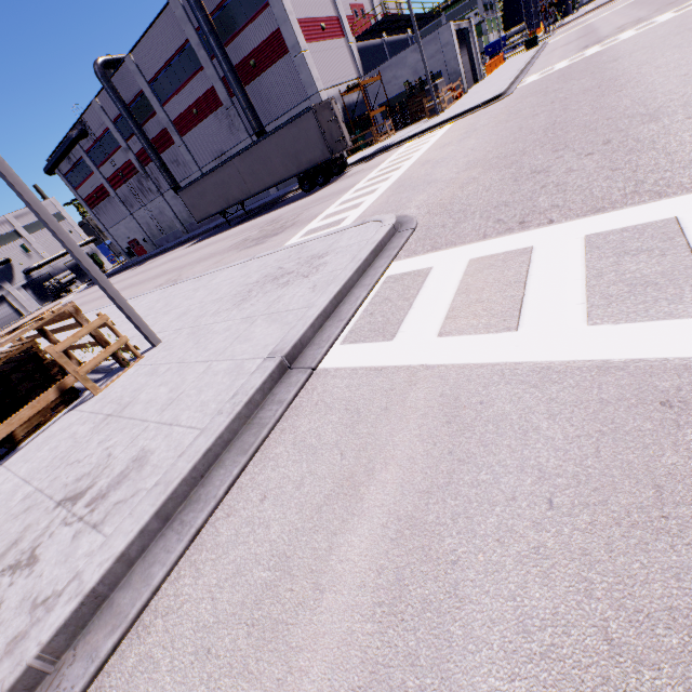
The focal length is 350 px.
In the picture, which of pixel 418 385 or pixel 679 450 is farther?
pixel 418 385

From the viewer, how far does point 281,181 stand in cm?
2308

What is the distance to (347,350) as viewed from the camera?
452 cm

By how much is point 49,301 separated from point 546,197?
83251 millimetres

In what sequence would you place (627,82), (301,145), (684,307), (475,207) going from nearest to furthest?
(684,307)
(475,207)
(627,82)
(301,145)

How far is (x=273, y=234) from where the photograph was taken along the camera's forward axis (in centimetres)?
1513

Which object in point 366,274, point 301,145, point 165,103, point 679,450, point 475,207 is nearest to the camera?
point 679,450

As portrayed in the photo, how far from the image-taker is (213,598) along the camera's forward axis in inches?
99.9

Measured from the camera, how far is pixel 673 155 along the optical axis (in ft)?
16.3

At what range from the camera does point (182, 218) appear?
4134cm

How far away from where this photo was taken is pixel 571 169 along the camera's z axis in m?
6.20

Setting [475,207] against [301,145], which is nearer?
[475,207]

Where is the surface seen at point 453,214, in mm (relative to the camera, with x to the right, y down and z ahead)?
(2172, -2652, 6984)

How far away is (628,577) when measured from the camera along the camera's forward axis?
1680 millimetres

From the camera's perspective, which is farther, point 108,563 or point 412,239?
point 412,239

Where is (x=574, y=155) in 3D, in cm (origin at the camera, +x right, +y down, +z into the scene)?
(443, -370, 671)

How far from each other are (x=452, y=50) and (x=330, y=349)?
33.3 meters

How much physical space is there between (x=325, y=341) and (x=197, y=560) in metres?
2.86

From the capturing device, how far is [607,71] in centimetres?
1188

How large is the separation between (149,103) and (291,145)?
22378 millimetres

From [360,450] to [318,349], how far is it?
1.95 metres

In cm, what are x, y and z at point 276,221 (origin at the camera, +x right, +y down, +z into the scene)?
(-366, -656, 1817)

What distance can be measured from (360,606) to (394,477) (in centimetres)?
87
